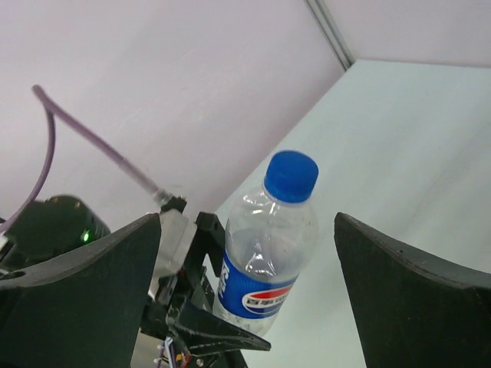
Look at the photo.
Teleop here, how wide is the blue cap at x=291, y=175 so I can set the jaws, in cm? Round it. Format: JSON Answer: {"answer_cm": 3}
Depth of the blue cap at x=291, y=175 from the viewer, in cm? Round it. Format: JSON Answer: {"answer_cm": 17}
